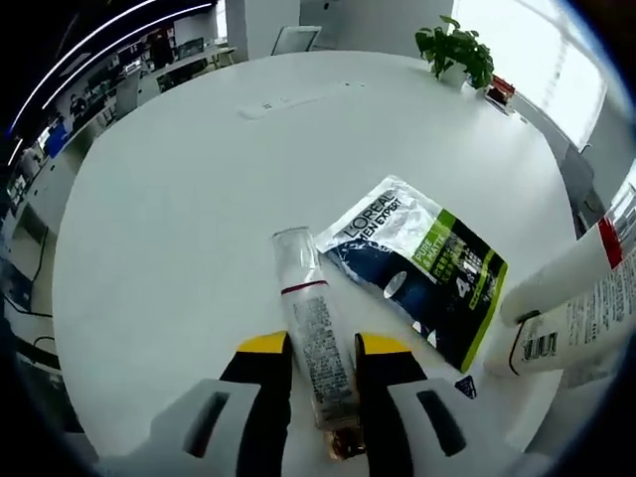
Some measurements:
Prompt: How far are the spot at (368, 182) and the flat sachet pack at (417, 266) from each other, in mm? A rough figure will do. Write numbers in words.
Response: Ninety-four millimetres.

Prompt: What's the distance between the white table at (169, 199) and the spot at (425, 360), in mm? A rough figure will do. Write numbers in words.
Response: Two hundred seventy-one millimetres.

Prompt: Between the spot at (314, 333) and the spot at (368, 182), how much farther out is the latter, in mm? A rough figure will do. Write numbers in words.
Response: Ninety-seven millimetres.

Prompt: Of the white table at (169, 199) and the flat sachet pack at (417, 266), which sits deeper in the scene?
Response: The white table.

